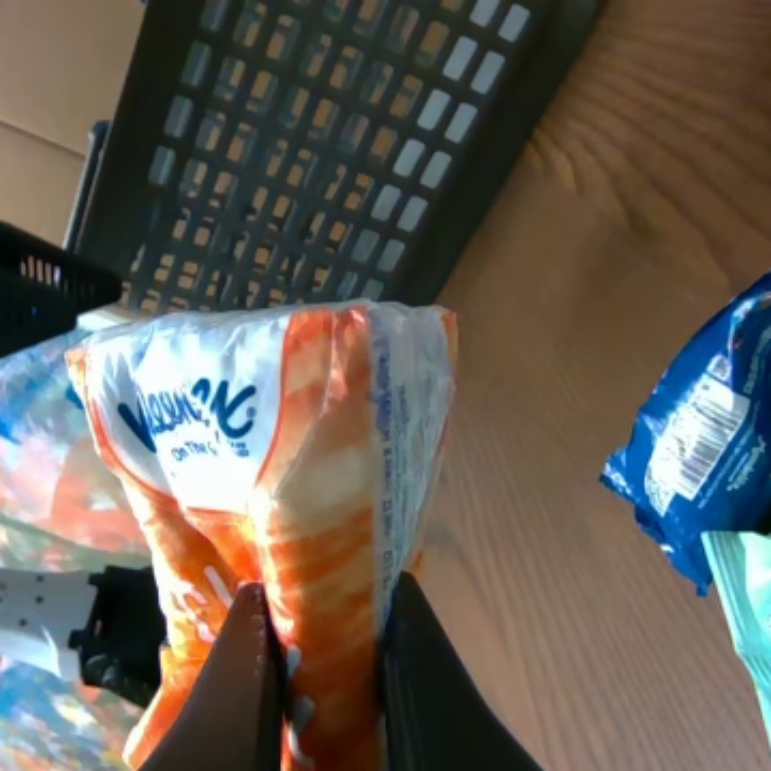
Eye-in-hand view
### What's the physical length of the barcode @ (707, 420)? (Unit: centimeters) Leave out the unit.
3.5

